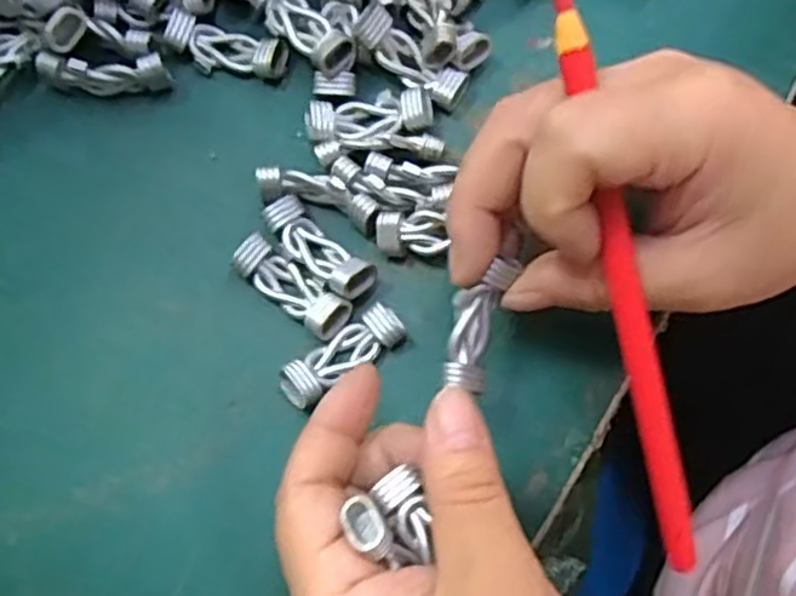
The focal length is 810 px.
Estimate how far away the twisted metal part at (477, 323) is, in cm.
24.6
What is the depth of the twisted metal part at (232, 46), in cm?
29.9
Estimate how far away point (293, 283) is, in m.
0.27
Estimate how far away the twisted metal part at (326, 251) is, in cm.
27.9
